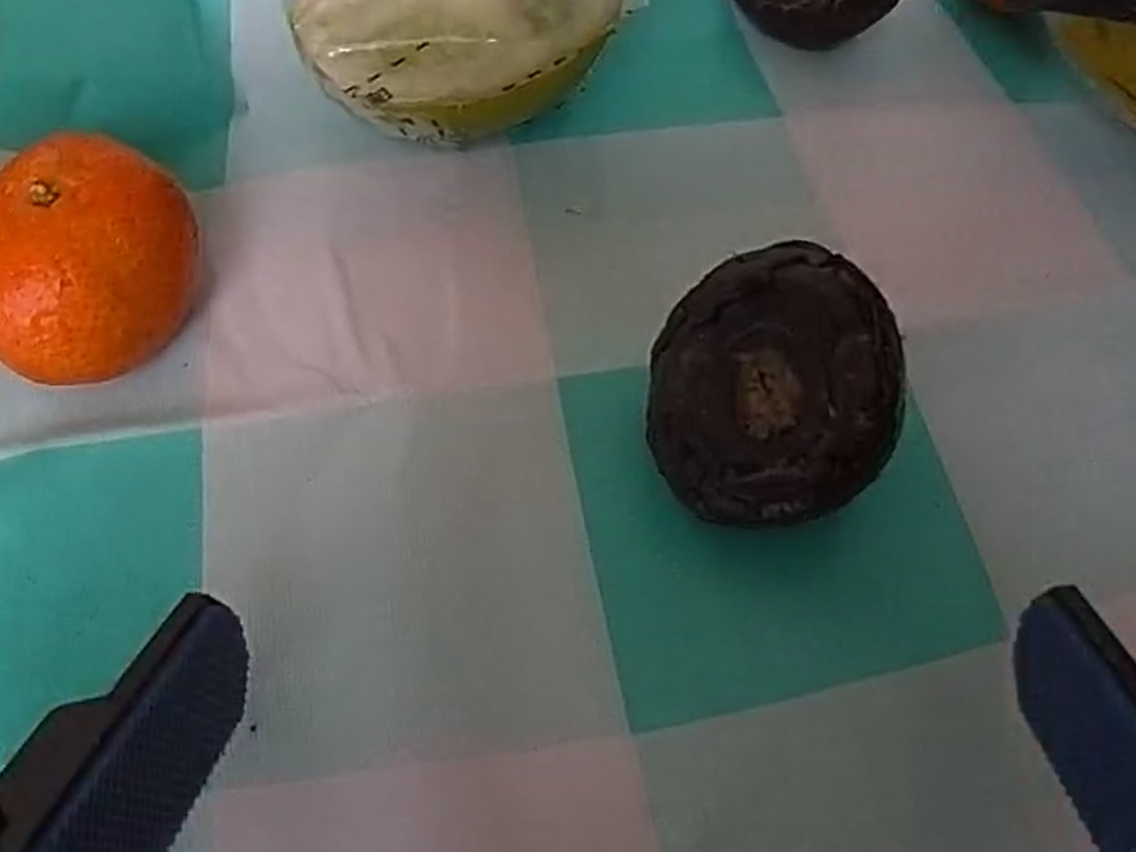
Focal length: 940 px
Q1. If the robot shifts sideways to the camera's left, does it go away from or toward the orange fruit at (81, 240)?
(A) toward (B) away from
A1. A

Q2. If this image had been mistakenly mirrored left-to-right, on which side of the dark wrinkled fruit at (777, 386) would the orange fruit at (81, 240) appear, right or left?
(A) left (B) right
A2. B

